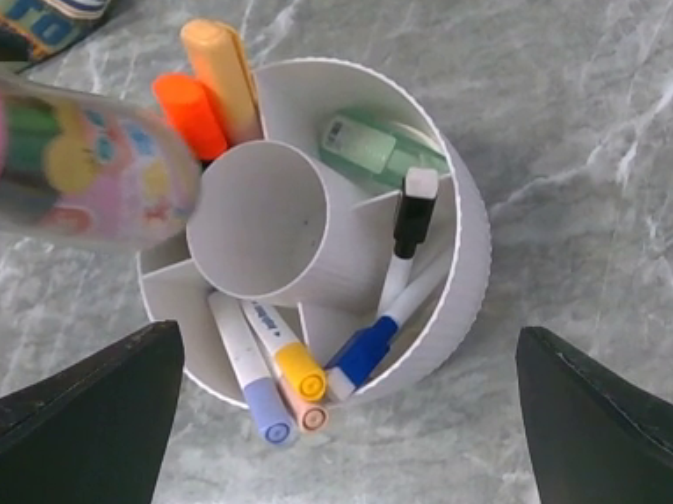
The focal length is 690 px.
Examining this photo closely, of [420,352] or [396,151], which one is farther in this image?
[396,151]

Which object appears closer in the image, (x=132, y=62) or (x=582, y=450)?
(x=582, y=450)

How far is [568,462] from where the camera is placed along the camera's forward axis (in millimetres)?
109

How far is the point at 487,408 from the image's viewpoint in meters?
0.336

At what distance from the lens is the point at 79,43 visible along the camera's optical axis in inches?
18.94

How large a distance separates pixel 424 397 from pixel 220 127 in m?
0.167

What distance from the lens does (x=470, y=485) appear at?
13.14 inches

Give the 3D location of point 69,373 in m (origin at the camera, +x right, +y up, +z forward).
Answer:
(-0.043, -0.019, 0.112)

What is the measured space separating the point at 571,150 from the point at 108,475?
0.288m

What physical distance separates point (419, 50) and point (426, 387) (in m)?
0.183

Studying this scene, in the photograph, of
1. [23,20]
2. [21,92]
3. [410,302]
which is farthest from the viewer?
[23,20]

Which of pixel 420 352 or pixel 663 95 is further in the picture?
pixel 663 95

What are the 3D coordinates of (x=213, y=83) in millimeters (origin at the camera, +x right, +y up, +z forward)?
(-49, 67, 279)

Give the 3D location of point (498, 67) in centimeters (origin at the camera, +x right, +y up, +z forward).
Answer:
(8.5, 9.7, 36.0)

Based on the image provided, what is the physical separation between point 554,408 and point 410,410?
0.786 ft

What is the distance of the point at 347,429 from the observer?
1.190 ft

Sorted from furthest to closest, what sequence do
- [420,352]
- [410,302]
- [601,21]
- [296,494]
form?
1. [296,494]
2. [601,21]
3. [410,302]
4. [420,352]

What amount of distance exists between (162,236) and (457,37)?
0.716 ft

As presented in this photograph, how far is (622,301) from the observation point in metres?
0.319

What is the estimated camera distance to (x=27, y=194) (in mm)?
173

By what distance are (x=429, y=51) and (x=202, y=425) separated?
0.805 ft

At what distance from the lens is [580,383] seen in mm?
105

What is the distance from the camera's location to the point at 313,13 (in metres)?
0.411
